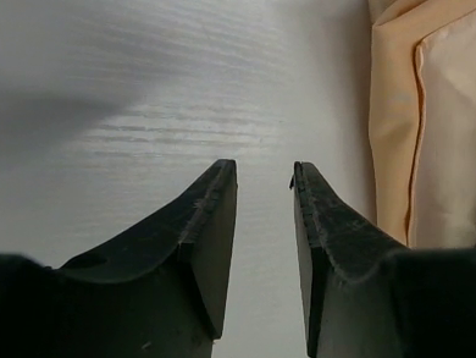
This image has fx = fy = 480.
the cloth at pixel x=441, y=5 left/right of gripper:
right
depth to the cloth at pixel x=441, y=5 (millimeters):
195
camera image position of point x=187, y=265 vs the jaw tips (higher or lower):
lower
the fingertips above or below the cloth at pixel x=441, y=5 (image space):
below
